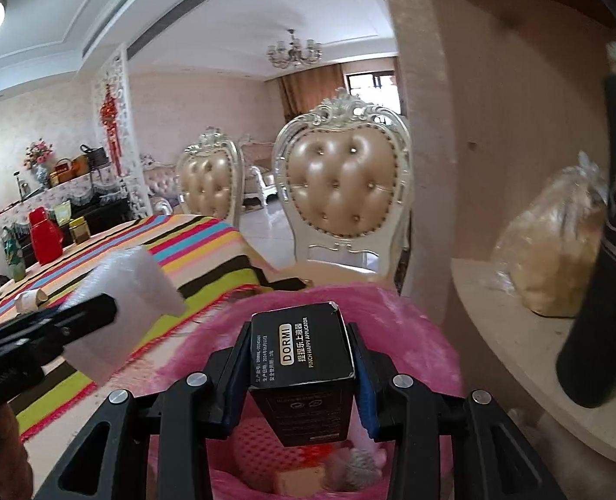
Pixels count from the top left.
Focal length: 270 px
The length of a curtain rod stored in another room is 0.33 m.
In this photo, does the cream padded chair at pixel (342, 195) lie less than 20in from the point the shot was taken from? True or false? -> False.
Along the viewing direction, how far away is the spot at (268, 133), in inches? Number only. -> 208.0
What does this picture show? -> It shows a gripper holding a box above a lined bin in a home with ornate furniture.
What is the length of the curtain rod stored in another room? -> 0.33 m
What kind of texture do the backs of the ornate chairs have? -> Button-tufted padding
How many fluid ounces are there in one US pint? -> There are 16 US fluid ounces in one US pint.
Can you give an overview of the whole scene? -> A black gripper holds a small dark box over a bin lined with a pink plastic bag. Beside it is a table with a colourful cloth, and ornate chairs with tufted backs stand behind. Further back is a living area with a chandelier and curtains.
